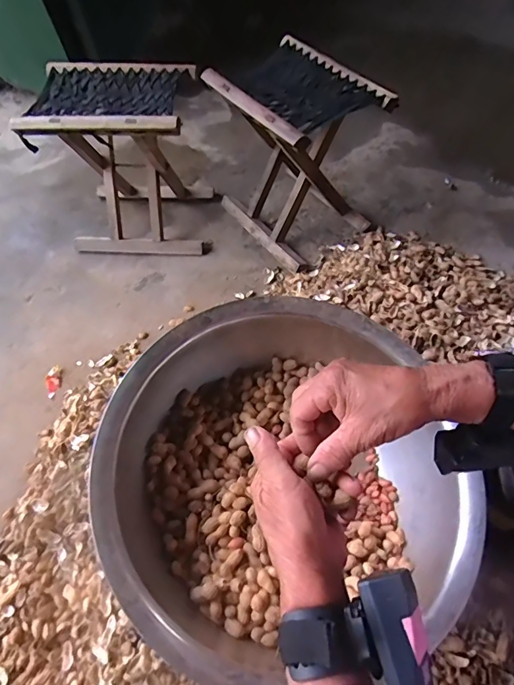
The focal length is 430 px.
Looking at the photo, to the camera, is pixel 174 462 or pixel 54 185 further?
pixel 54 185

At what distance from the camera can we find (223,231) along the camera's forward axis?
3.469ft

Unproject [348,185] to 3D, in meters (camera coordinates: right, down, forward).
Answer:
(0.230, -0.397, 1.087)

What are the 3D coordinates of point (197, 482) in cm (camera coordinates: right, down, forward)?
(-8.0, 18.8, 58.0)

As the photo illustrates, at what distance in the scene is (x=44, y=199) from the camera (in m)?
1.162

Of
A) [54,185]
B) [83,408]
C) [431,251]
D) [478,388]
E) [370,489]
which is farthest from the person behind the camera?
[54,185]

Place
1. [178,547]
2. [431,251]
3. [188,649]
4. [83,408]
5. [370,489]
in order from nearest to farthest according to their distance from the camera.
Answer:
[188,649]
[178,547]
[370,489]
[83,408]
[431,251]

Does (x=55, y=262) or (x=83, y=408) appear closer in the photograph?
(x=83, y=408)

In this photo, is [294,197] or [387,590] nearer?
[387,590]

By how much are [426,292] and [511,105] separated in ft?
2.627

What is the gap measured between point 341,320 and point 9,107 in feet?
4.415

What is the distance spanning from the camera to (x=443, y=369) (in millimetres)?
319

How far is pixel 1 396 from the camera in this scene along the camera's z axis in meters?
0.845

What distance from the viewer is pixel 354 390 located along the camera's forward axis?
319 millimetres

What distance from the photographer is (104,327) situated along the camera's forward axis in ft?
3.021

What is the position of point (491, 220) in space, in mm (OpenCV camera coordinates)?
(526, -274, 966)

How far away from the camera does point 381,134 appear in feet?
3.771

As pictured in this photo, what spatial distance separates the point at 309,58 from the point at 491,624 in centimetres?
100.1

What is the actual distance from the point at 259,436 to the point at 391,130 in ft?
3.597

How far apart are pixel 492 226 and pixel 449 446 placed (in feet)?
2.627

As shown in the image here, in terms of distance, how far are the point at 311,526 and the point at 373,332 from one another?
0.367 meters

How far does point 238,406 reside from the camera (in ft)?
2.101

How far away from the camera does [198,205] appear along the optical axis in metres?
1.113
